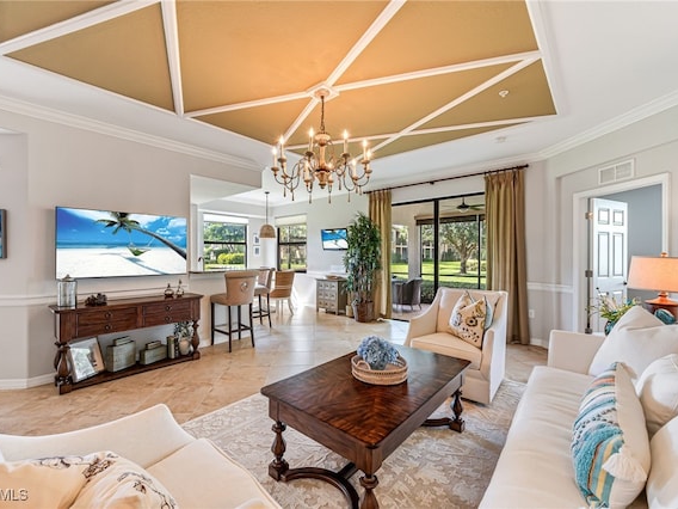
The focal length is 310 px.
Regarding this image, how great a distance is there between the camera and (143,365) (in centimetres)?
336

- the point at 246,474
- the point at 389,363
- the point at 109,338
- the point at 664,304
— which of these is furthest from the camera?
the point at 109,338

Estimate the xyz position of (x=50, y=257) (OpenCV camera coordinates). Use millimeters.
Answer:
(-2911, 29, 2998)

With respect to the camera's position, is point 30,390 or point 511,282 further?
point 511,282

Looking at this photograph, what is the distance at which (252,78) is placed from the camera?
2.40 metres

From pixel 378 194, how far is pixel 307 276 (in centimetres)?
284

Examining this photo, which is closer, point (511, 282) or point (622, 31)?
point (622, 31)

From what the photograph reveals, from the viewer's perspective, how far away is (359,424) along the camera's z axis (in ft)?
4.69

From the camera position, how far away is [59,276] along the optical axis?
9.70ft

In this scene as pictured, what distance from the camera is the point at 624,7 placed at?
183 cm

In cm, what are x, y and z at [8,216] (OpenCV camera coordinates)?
(-318, -36, 285)

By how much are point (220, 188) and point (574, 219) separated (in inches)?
199

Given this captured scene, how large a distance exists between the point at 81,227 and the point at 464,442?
3955mm

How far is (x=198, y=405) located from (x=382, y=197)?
4.65 m

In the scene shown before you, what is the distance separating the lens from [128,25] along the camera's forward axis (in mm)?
1871

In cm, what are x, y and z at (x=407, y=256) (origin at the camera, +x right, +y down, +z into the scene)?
(147, 4, 675)

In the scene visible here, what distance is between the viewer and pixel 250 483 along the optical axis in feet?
3.61

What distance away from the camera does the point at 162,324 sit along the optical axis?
3387mm

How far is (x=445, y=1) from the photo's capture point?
1736mm

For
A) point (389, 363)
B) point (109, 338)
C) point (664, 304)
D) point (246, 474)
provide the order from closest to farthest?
point (246, 474), point (389, 363), point (664, 304), point (109, 338)

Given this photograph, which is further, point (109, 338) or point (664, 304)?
point (109, 338)

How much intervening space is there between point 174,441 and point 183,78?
251 centimetres

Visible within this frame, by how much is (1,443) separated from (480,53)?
321 cm
